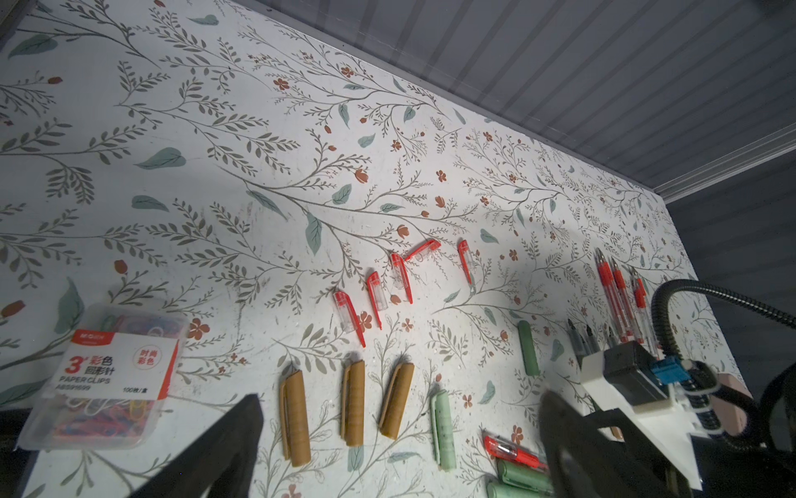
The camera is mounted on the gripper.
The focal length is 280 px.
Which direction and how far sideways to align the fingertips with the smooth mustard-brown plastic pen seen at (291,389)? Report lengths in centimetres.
Left: 7.8 cm.
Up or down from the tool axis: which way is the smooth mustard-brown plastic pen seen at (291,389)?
Down.
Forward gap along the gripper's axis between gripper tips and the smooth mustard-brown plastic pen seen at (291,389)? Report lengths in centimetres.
About 7.7 cm.
